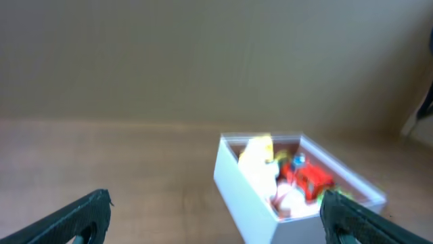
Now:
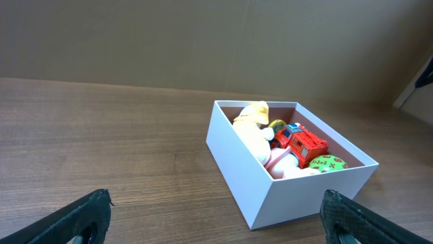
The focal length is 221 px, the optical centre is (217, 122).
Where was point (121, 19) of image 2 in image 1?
[133, 63]
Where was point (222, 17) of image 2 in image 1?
[226, 58]
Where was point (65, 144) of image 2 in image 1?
[79, 183]
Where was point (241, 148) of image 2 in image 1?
[247, 187]
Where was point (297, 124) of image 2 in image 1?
[302, 160]
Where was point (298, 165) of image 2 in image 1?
[304, 202]
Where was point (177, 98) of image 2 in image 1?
[185, 134]
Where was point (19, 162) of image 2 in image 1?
[35, 203]
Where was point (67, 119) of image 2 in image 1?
[80, 158]
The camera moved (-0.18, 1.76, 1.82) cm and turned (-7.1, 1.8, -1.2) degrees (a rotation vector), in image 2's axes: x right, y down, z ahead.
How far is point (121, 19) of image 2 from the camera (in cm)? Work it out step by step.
Match in image 1: (133, 63)
Lens distortion: small
With the camera's turn undone = (133, 63) rotated by (7.1, -1.8, 1.2) degrees = (123, 30)
Disparity in y = 30 - 19 = 11 px
Pixels from centre = 30 - 122 = -92 px
Depth = (focal length * move down - pixels from centre * move ahead) / disparity = (221 * 1.76 - (-92) * 1.82) / 11 = (388.96 - (-167.44)) / 11 = 556.4 / 11 = 50.6 cm
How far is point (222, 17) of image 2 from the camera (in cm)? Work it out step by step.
Match in image 1: (226, 58)
Lens distortion: small
With the camera's turn undone = (226, 58) rotated by (7.1, -1.8, 1.2) degrees = (221, 27)
Disparity in y = 27 - 17 = 10 px
Pixels from centre = 27 - 122 = -95 px
Depth = (focal length * move down - pixels from centre * move ahead) / disparity = (221 * 1.76 - (-95) * 1.82) / 10 = (388.96 - (-172.9)) / 10 = 561.86 / 10 = 56.2 cm
